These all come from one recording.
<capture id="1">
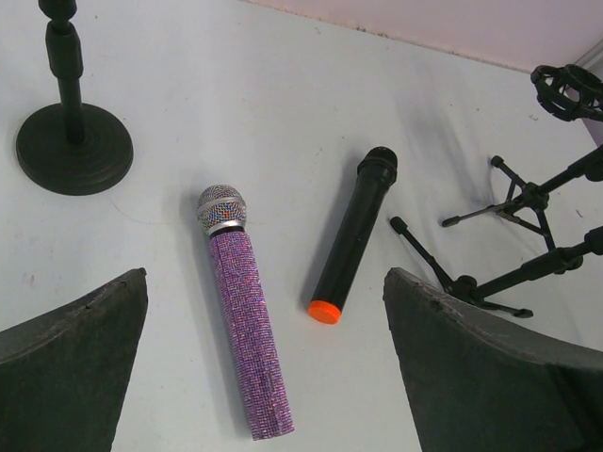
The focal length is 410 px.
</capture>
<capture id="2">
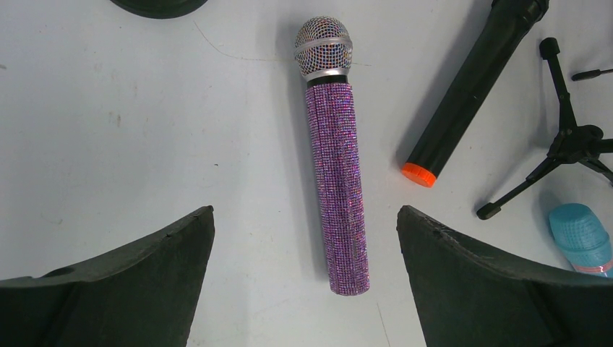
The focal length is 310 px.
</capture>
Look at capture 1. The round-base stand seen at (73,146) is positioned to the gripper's left.
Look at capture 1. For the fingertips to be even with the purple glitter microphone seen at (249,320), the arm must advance 3.4 inches.
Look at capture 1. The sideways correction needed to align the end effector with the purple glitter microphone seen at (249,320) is 0.6 inches to the left.
